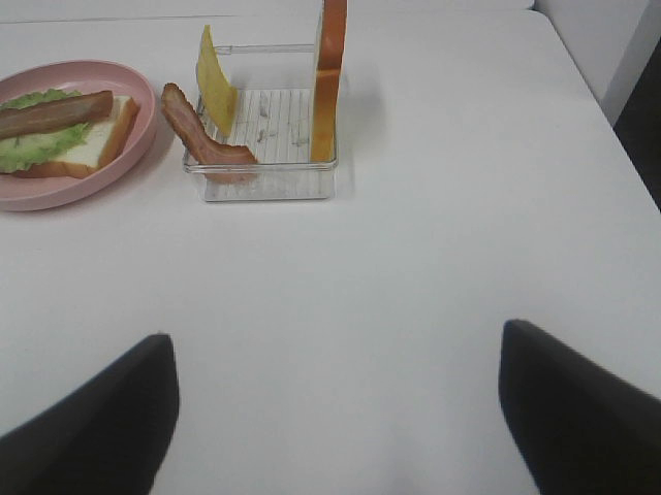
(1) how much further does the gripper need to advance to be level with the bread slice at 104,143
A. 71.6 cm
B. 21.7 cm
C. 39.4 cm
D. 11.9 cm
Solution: C
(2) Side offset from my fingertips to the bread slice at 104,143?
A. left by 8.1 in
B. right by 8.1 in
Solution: A
